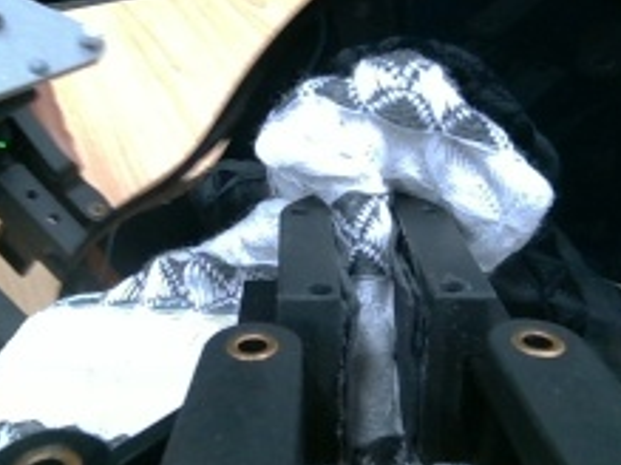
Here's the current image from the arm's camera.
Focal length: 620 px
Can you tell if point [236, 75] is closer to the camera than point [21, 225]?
no
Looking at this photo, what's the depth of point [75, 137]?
around 36.5 centimeters
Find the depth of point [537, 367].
around 6.5 centimeters
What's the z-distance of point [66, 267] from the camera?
around 19.5 centimeters
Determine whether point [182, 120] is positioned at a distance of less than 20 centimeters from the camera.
no
